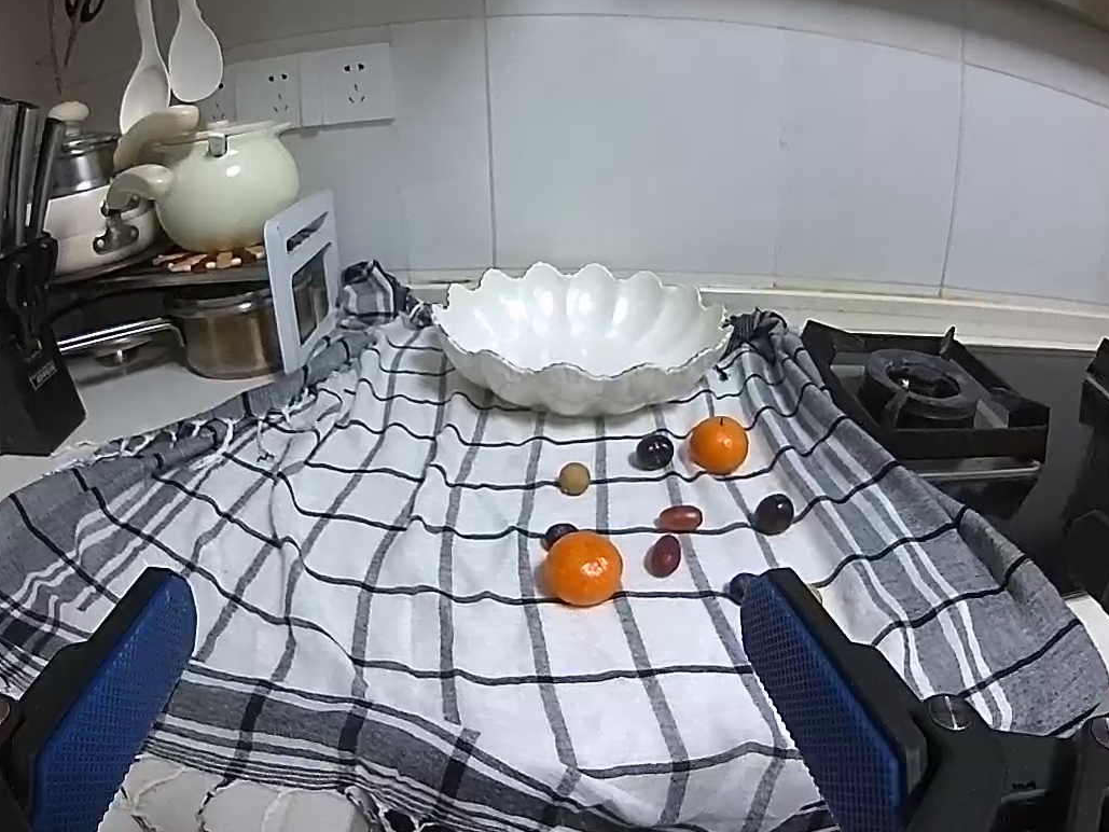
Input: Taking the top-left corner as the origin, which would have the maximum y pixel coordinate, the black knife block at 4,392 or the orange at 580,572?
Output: the orange
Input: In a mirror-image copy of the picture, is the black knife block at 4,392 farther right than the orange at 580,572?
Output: yes
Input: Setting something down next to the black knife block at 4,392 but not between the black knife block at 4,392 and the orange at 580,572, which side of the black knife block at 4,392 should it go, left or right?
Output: left
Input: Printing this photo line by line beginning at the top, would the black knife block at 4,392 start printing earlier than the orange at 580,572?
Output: yes
